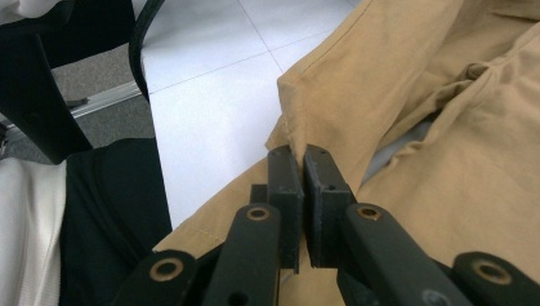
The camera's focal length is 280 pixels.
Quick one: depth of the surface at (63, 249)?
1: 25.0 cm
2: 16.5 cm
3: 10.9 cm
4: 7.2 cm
1
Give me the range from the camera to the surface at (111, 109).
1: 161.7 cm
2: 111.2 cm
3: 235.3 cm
2
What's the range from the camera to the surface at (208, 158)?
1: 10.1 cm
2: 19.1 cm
2
